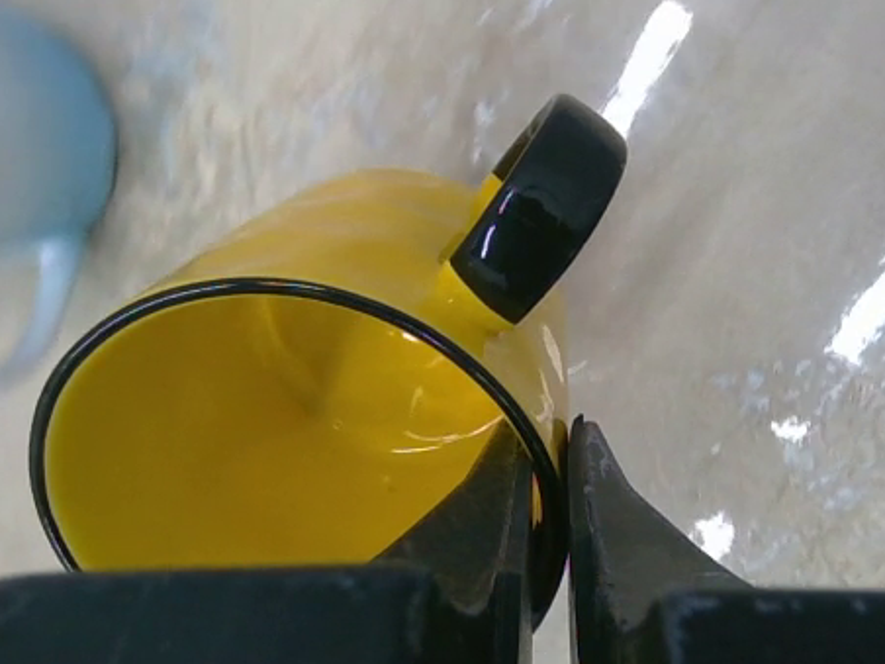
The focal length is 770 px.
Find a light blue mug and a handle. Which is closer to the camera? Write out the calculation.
Light blue mug: at (16, 120), depth ~ 22.2 cm
Handle: at (558, 175), depth ~ 11.1 cm
Comparison: 11.1 < 22.2
Closer: handle
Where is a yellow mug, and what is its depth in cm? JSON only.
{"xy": [277, 410], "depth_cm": 17.6}
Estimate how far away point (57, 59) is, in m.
0.246
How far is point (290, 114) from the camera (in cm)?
25.6
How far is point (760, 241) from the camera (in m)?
0.238
